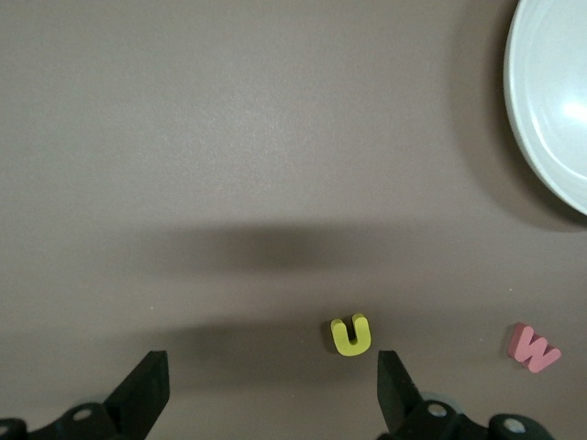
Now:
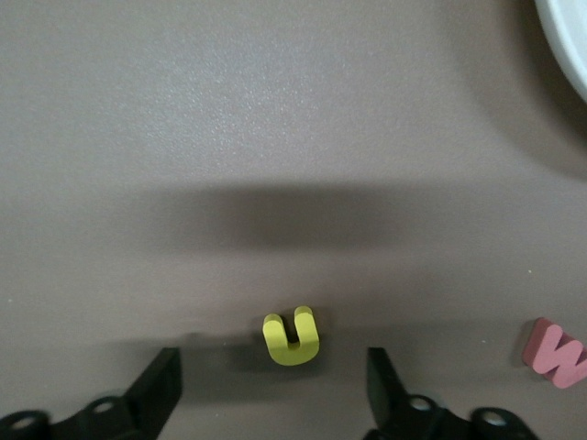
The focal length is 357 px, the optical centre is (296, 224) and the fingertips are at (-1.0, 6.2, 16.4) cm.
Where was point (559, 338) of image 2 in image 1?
[532, 336]
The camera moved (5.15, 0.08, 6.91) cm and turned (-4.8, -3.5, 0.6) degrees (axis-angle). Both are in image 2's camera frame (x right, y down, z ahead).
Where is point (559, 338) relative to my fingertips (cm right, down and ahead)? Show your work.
Match in image 1: (532, 336)
Lens distortion: small
Without the rotation = (532, 336) rotated by (4.8, 3.5, -0.6) degrees = (560, 305)
Parallax in y = 305 - 338 = -33 px
Pixels from centre = 305 - 224 = 81 px
Depth = (focal length * move down - pixels from centre * move ahead) / parallax = (357 * 0.08 - 81 * 6.91) / (-33) = (28.56 - 559.71) / (-33) = -531.15 / (-33) = 16.1 cm
Right of the camera ≈ 12.0 cm
Down from the camera ≈ 5.2 cm
Offset = (right, down, depth) - fingertips = (12.0, 5.2, 16.1) - (-1.0, 6.2, 16.4) = (13.0, -1.0, -0.3) cm
Would closing now pinch that exact spot? no
